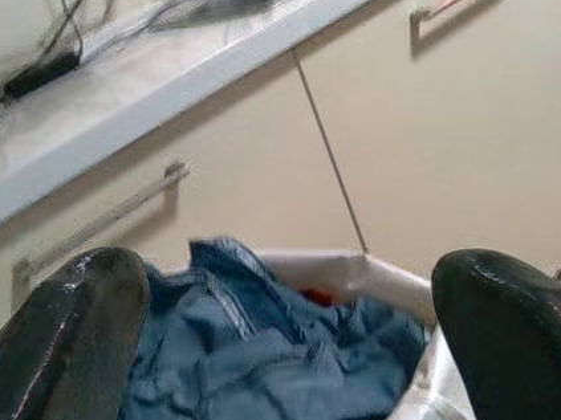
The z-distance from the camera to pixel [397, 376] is 37.7 cm.
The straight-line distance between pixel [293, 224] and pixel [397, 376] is 31.5 cm.
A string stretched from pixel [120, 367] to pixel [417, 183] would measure 73.0 cm.
